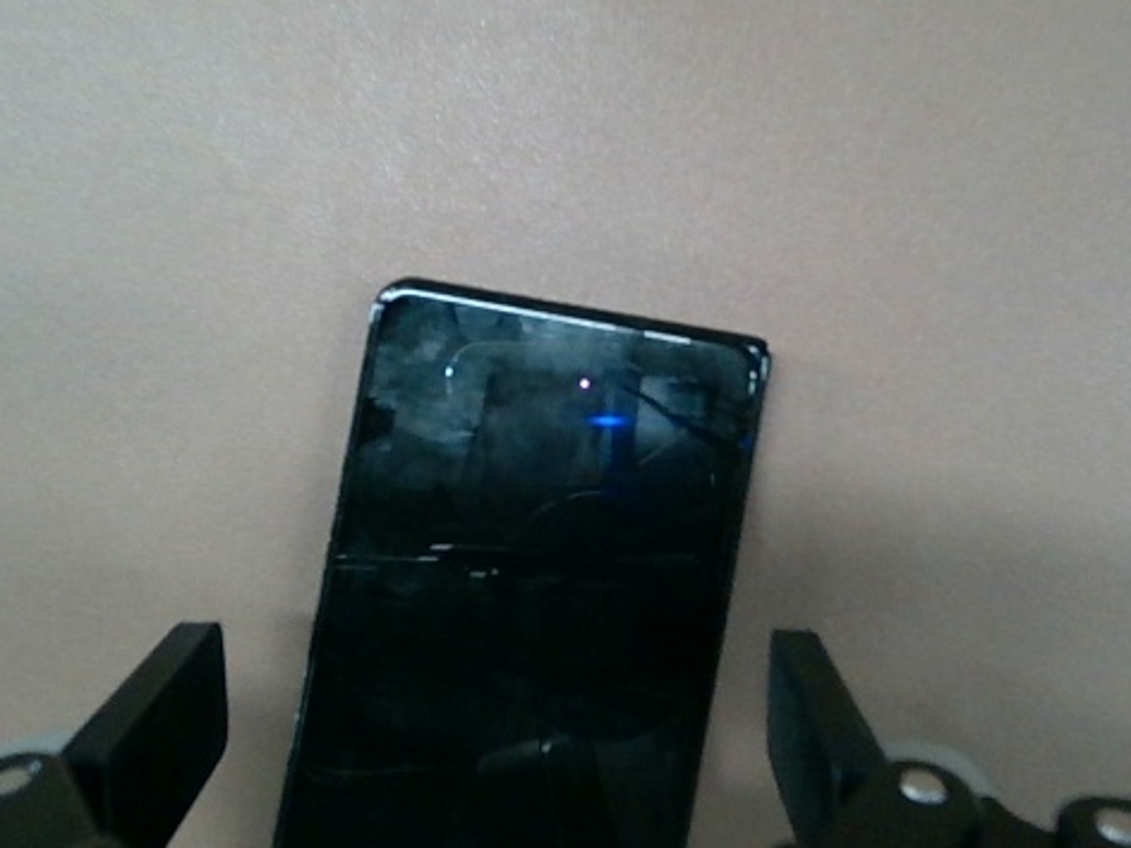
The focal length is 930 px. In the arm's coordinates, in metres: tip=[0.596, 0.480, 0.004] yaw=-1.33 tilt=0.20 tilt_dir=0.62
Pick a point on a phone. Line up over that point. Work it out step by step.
Phone: pixel (525, 588)
Going straight down, the gripper lands at: (506, 650)
Gap right in the image ≈ 0.004 m
Gap up in the image ≈ 0.011 m
Image right, in the arm's axes = (cos(yaw), sin(yaw)) = (cos(-1.33), sin(-1.33)) = (0.238, -0.971)
Image up, in the arm's axes = (-sin(yaw), cos(yaw)) = (0.971, 0.238)
Move = gap right × image right + gap up × image up = 0.004 × (0.238, -0.971) + 0.011 × (0.971, 0.238) = (0.012, -0.001) m
Goal = tip + move = (0.596, 0.480) + (0.012, -0.001) = (0.608, 0.479) m
Length of the move = √(0.012² + (-0.001)²) = 0.012 m
Lined up before the move (within 0.02 m)? 0.012 < 0.02, so yes
